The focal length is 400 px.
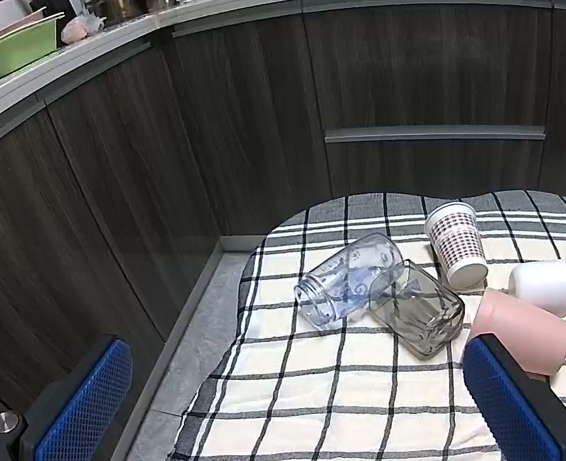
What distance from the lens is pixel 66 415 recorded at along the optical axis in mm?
72

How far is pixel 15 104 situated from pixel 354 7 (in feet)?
2.38

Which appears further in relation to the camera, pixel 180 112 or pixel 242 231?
pixel 242 231

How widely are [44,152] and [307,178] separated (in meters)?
0.71

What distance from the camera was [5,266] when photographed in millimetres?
538

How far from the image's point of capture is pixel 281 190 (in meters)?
1.18

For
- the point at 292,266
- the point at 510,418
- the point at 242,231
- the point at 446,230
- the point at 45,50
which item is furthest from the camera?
the point at 242,231

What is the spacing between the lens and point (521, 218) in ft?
1.76

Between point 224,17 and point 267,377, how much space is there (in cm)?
82.8

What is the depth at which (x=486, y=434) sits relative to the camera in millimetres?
311

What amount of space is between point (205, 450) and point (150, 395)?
0.66 meters

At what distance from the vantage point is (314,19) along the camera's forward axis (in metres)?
0.84

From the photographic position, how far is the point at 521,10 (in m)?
0.69

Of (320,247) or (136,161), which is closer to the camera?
(320,247)

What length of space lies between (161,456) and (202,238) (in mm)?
651

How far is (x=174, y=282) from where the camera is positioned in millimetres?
1061

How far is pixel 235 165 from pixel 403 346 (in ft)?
2.77

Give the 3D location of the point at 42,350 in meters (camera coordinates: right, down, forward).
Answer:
(-0.431, 0.215, 0.603)

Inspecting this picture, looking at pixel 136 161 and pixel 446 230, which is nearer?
pixel 446 230

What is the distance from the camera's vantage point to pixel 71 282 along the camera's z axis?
691mm

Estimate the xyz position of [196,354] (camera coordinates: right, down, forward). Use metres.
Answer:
(-0.243, 0.343, 1.063)

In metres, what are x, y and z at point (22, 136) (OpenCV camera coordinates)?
(-0.443, -0.157, 0.564)

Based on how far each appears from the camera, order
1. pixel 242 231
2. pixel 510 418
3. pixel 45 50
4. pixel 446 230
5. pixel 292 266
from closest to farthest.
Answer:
pixel 510 418
pixel 446 230
pixel 292 266
pixel 45 50
pixel 242 231
